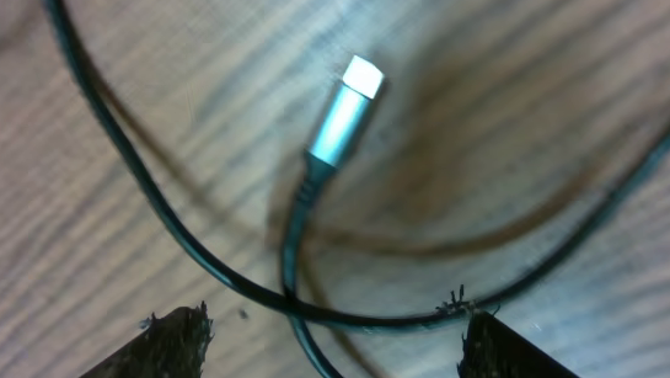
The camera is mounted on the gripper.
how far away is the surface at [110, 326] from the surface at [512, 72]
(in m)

approximately 0.174 m

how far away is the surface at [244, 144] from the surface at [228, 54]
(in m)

approximately 0.028 m

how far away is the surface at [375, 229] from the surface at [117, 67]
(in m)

approximately 0.100 m

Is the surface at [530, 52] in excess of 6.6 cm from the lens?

yes

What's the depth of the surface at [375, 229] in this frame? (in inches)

approximately 5.1 in

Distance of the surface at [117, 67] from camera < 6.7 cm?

no

